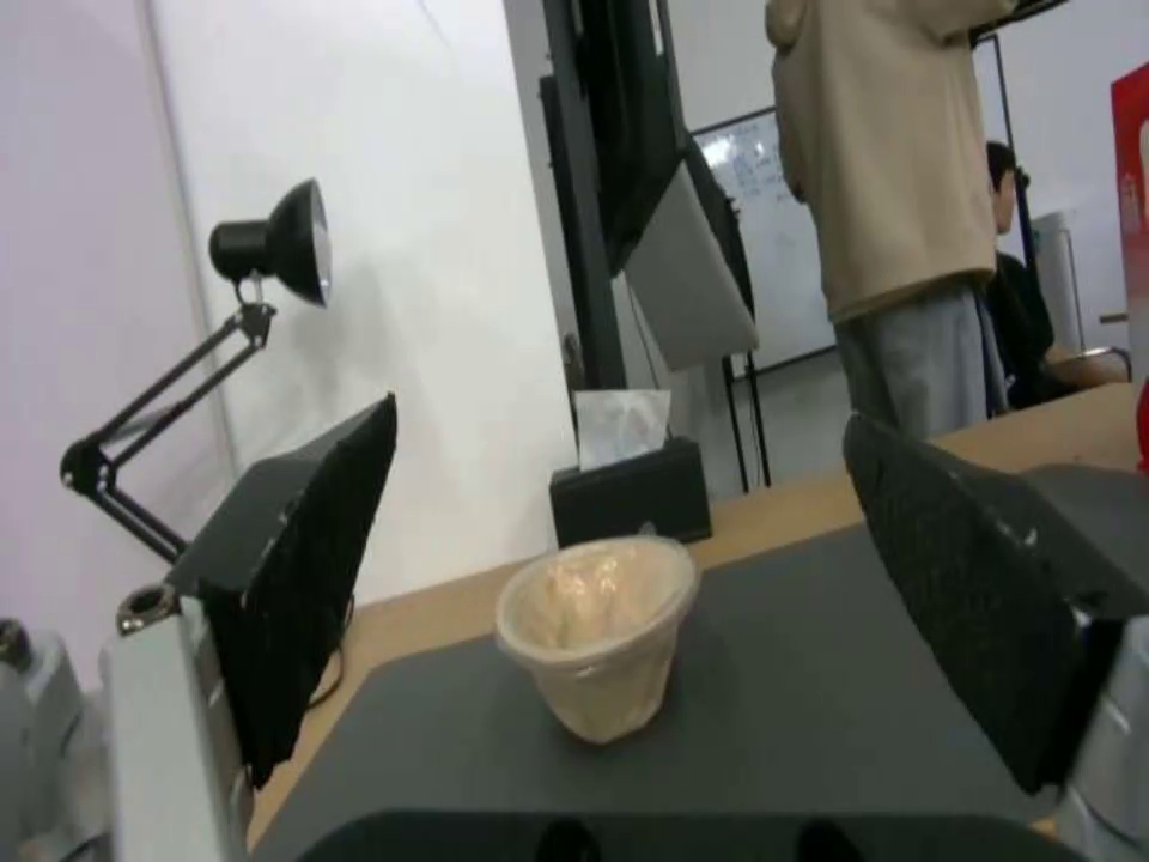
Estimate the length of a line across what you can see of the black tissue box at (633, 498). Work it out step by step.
Physical size ≈ 19.4 cm
Edges: (552, 512), (705, 486)
Size in pixels = √((705 − 552)² + (512 − 486)²) = 155 px
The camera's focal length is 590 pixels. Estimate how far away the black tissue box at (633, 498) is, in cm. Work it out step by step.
Depth = focal length × physical size ÷ size in pixels = 590 × 19.4 ÷ 155 = 73.8 cm
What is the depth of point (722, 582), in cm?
59.5
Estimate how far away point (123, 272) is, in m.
0.95
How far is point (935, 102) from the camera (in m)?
1.19
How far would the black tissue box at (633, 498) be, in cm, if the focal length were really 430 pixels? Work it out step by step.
Depth = focal length × physical size ÷ size in pixels = 430 × 19.4 ÷ 155 = 53.8 cm
